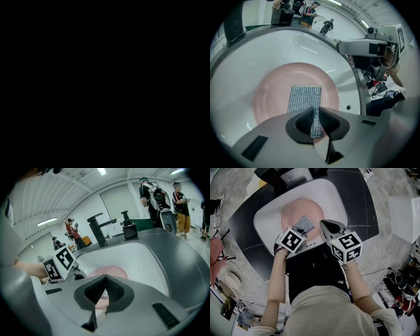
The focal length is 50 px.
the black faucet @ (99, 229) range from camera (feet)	1
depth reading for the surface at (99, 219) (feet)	8
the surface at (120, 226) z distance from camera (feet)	7
